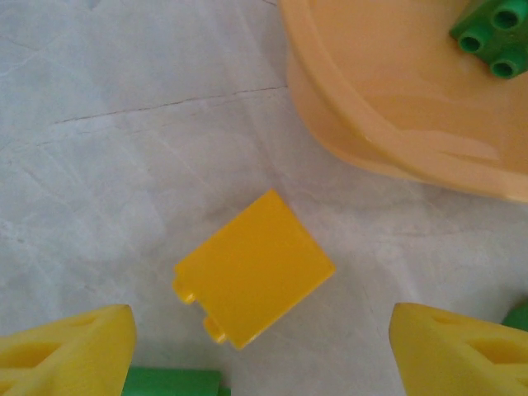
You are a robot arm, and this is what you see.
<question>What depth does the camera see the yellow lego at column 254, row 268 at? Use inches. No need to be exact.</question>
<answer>4</answer>
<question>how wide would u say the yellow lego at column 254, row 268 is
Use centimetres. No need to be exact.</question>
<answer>4</answer>
